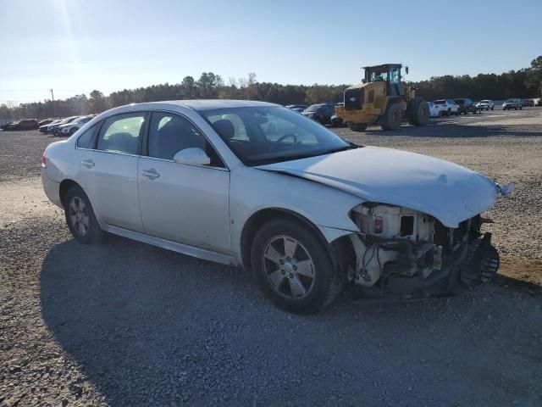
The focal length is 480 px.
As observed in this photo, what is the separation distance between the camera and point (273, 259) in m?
3.77

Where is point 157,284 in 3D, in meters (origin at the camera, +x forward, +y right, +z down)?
(4.52, -1.08, 0.77)

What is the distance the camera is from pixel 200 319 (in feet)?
12.5

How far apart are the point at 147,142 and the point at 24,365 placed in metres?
2.34

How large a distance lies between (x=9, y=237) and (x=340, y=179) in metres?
4.96

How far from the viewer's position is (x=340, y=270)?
11.4ft

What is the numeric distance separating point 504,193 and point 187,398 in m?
3.08

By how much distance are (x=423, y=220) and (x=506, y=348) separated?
3.30 feet

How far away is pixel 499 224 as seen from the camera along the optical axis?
19.6 feet

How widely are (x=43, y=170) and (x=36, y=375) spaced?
3742 mm

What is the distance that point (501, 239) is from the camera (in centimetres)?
539

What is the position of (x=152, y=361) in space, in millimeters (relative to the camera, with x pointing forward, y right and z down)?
(3215, -805, 1069)

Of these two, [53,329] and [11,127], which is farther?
[11,127]

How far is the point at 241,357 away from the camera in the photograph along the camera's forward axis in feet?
10.6

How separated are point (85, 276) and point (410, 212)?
327cm

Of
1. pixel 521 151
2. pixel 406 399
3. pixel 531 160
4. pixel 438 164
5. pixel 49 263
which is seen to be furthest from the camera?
pixel 521 151

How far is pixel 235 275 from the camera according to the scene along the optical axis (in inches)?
183

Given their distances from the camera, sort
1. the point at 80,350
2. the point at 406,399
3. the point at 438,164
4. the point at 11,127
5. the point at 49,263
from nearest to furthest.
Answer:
the point at 406,399
the point at 80,350
the point at 438,164
the point at 49,263
the point at 11,127

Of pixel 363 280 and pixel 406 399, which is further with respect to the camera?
pixel 363 280

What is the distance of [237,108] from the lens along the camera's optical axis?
4.79m

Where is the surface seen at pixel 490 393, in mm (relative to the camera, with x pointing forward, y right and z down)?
(2740, 1268, 1092)

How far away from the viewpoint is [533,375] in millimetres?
2871

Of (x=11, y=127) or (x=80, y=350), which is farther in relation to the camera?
(x=11, y=127)
